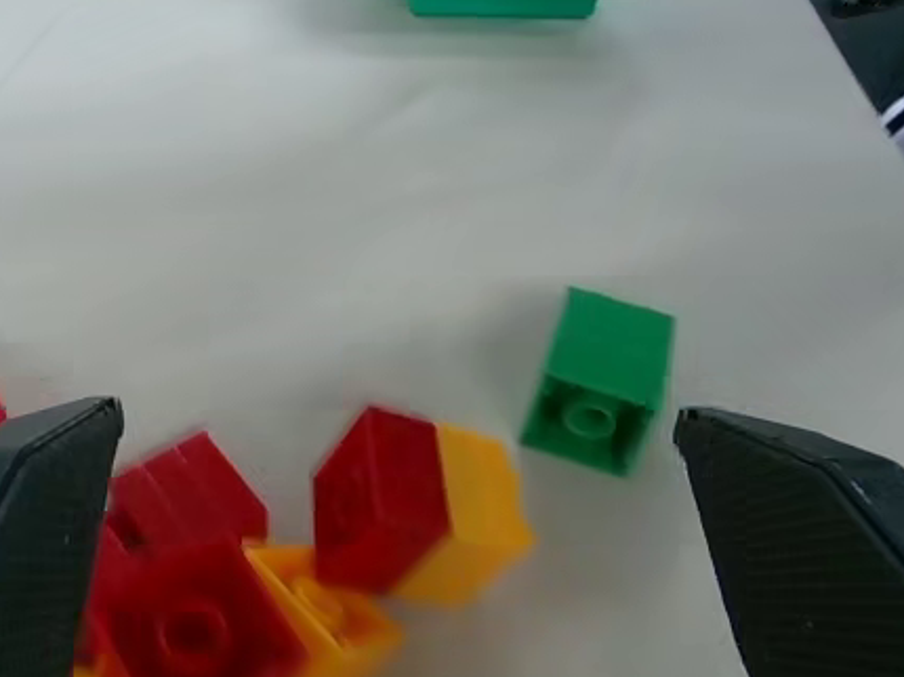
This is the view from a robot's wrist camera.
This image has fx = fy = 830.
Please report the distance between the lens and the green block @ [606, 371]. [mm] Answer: It's roughly 208 mm from the lens.
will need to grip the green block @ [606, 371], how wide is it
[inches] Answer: The green block @ [606, 371]: about 1.1 in.
